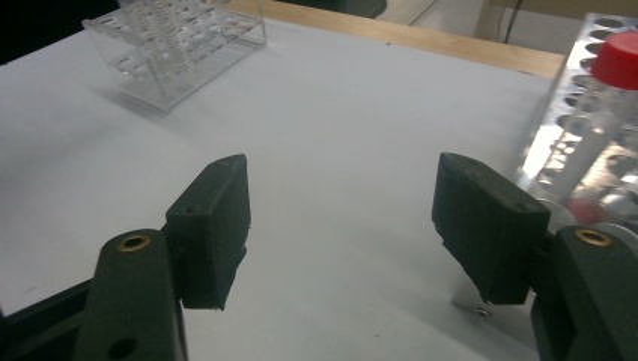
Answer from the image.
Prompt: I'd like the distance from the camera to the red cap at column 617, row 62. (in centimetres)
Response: 10.2 centimetres.

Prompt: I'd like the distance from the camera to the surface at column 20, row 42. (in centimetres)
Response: 53.4 centimetres.

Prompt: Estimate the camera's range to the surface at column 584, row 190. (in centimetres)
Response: 13.9 centimetres.

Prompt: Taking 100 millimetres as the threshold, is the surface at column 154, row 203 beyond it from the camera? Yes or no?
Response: Yes.

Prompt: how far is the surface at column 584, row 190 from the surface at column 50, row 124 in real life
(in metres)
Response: 0.418 metres.

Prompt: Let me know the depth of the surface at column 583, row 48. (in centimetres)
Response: 22.1 centimetres.

